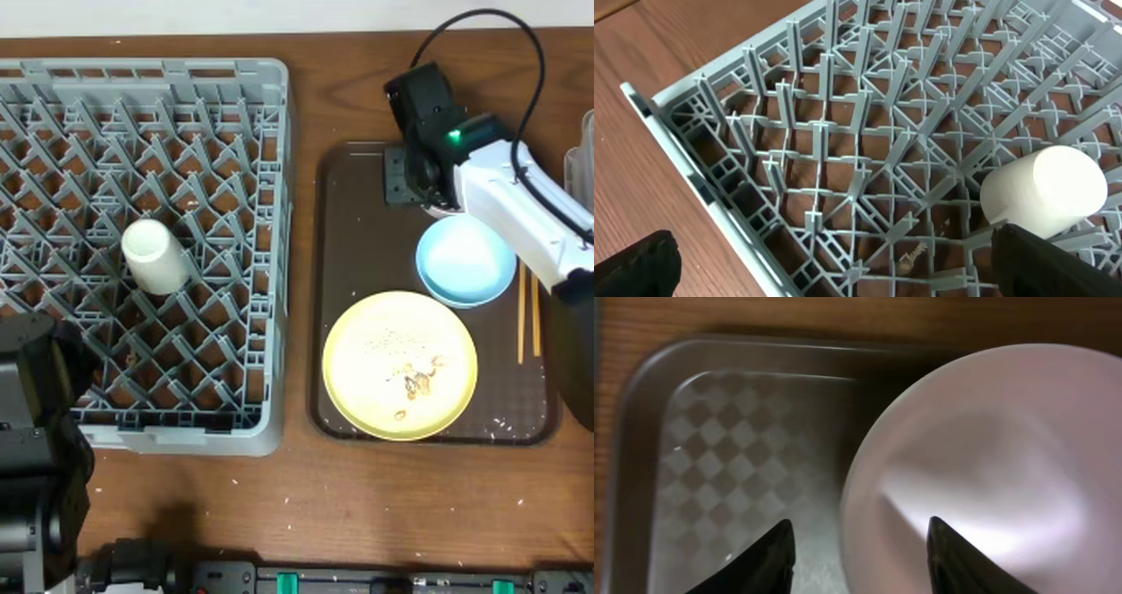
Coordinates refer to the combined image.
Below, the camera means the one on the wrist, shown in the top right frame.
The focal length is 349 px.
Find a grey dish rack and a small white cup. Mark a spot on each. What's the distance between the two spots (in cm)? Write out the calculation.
Grey dish rack: pixel (662, 129), depth ≈ 28.2 cm
Small white cup: pixel (1043, 188), depth ≈ 26.7 cm
Gap in the image plane ≈ 30.5 cm
Depth gap = 28.2 - 26.7 = 1.5 cm
Distance = √(gap in the image plane² + depth gap²) = √(30.5² + 1.5²) = 30.5 cm
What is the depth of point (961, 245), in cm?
33.8
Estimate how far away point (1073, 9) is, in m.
0.436
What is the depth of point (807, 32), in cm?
44.8
